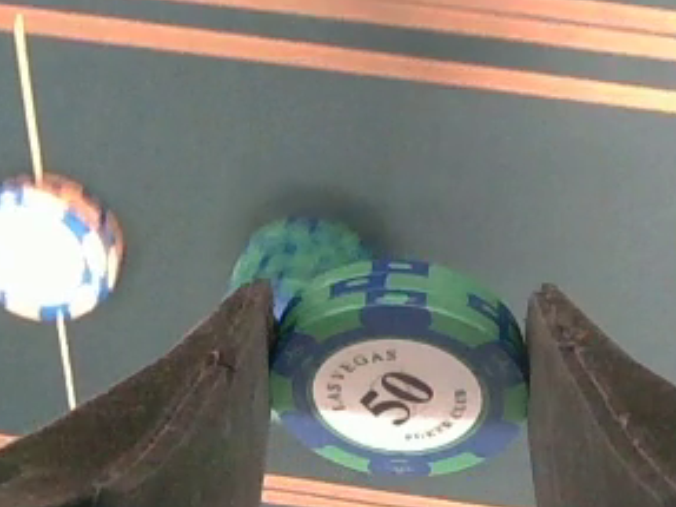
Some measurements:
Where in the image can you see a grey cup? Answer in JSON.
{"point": null}
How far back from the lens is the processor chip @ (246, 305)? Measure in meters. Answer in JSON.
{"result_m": null}
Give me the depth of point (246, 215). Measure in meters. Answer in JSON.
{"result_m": 0.247}
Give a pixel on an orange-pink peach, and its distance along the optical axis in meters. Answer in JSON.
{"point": null, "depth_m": null}
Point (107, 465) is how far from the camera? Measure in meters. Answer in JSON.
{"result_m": 0.082}
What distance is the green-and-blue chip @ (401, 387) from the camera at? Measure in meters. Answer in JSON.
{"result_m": 0.141}
